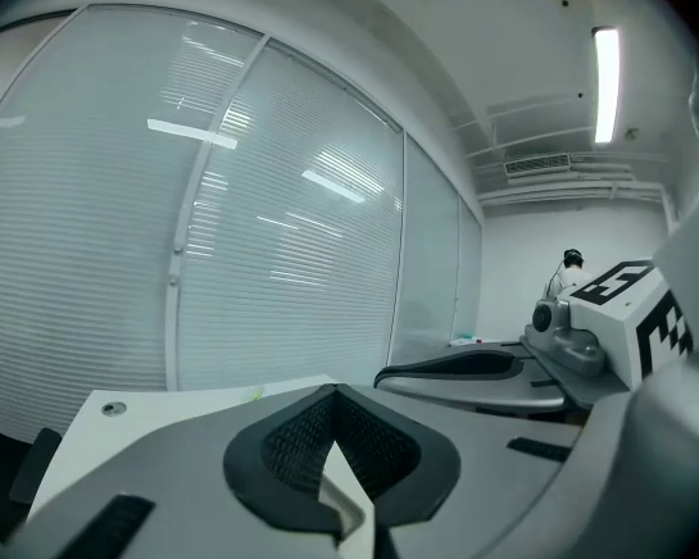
How much extra distance from the camera does the spot at pixel (491,310) have compared with the spot at pixel (402,323)? In m, please. Round it. Tell me briefly.

1.2 metres, approximately.

How far do you reckon the spot at pixel (171,201) is from the spot at pixel (323,271)? In m, please. Round it. Tell me briefly.

Around 0.6 metres.

camera to the spot at pixel (171,201) distance pls
In m, please. Round it. Tell me briefly.

Somewhere near 0.4 metres.

